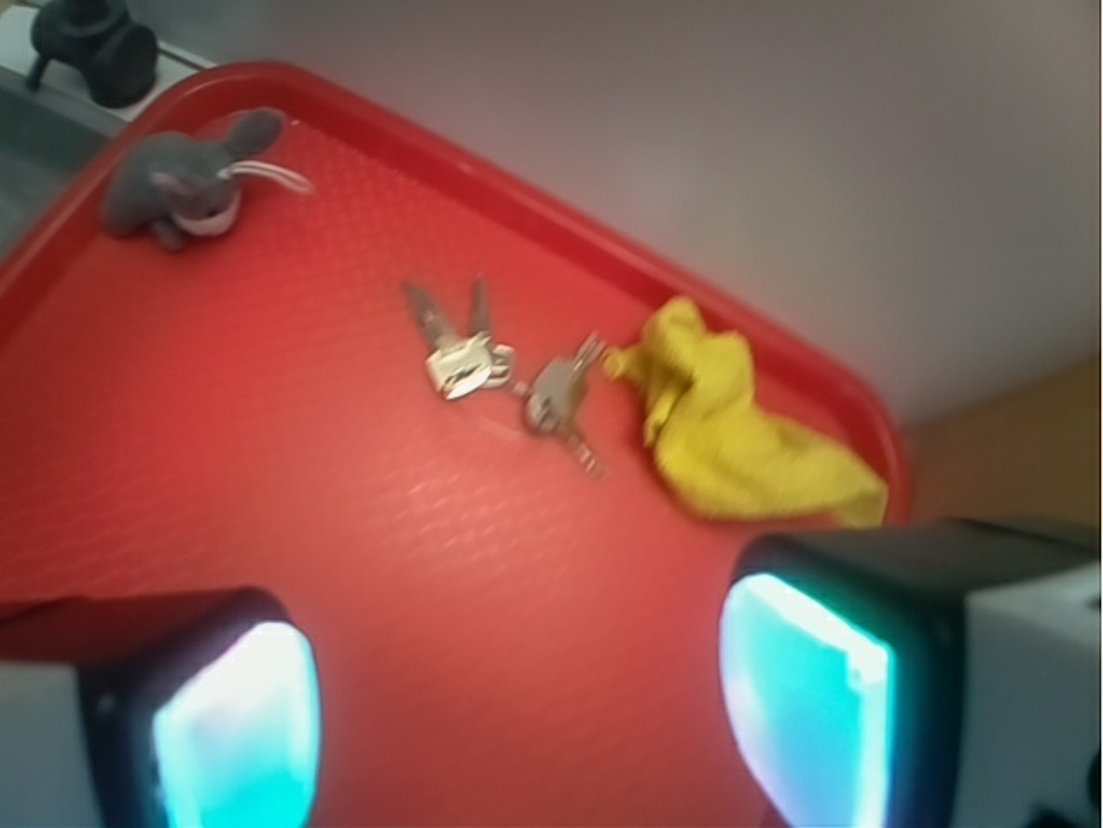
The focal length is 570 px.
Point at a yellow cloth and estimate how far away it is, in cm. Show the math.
Location: (735, 425)
Endpoints: (682, 501), (771, 413)
Size in the image = sqrt((771 - 682)^2 + (501 - 413)^2) = 125 px
Real size ≈ 5.7 cm
Depth = focal length * real size / size in the image = 570 * 5.7 / 125 = 26.0 cm
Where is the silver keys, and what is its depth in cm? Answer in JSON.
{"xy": [500, 364], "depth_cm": 25.9}
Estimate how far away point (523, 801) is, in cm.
21.0
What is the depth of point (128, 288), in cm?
23.9
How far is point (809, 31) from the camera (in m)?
0.191
